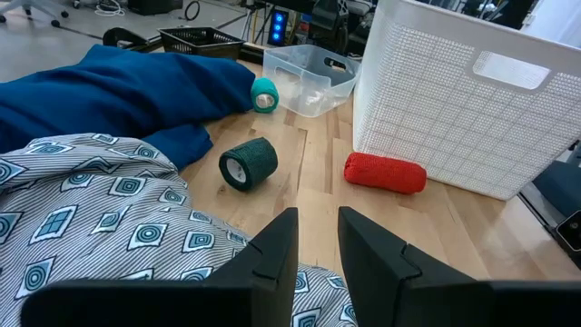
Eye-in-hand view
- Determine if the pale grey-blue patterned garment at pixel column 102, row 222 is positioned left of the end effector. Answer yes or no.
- Yes.
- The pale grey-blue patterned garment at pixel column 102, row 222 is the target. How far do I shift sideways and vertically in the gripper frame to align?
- Left: 0.116 metres / down: 0.029 metres.
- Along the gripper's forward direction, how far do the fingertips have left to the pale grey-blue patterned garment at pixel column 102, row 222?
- 0.044 metres.
